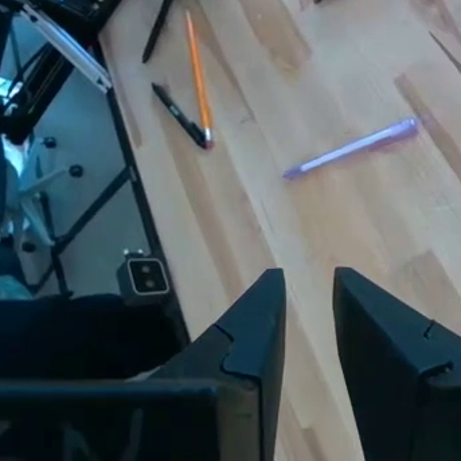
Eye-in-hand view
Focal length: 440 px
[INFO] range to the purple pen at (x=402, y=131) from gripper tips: 270 mm
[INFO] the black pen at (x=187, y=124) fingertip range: 435 mm
